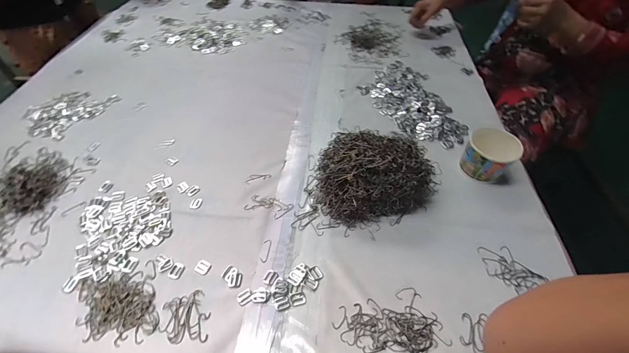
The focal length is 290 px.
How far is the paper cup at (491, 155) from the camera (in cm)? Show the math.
Endpoints: (461, 156), (522, 156)
Actual size ≈ 11.9 cm
Size in pixels = 522 - 461 = 61 px
Depth = focal length · actual size / size in pixels = 290 · 11.9 / 61 = 56.6 cm
